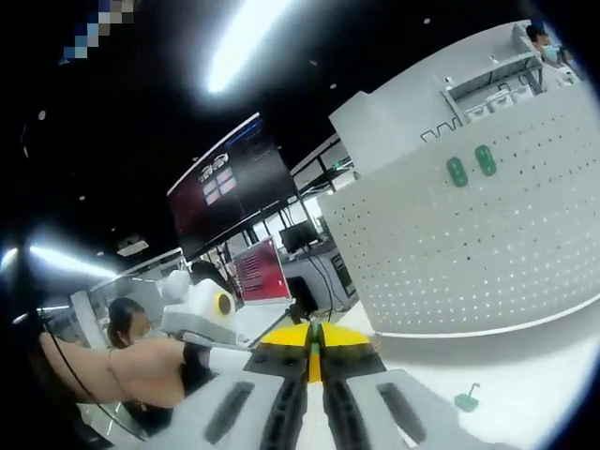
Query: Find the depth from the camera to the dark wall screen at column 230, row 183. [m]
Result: Its depth is about 0.647m.
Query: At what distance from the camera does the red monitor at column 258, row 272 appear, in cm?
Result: 77.0cm from the camera.
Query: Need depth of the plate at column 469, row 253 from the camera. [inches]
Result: Its depth is about 9.6in.
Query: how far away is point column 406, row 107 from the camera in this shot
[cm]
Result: About 213.0cm.
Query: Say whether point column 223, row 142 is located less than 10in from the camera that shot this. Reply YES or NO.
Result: NO
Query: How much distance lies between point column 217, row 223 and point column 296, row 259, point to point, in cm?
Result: Just about 224.9cm.
